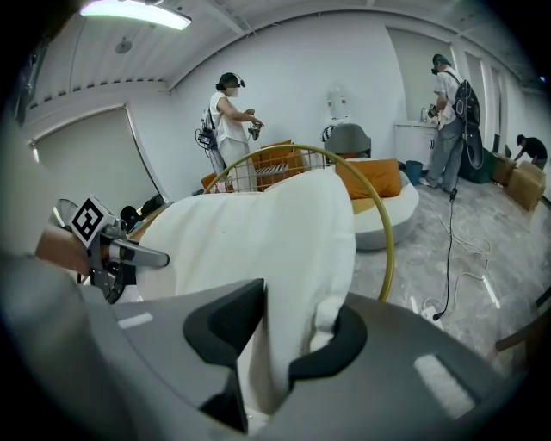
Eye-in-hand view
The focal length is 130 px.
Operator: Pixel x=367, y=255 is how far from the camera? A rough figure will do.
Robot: About 75 cm
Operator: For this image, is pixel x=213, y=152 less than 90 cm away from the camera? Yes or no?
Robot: No
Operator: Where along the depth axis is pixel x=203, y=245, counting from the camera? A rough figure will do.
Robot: About 20 cm
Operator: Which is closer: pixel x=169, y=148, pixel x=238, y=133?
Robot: Pixel x=238, y=133
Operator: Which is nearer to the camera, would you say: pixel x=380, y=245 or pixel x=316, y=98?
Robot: Pixel x=380, y=245
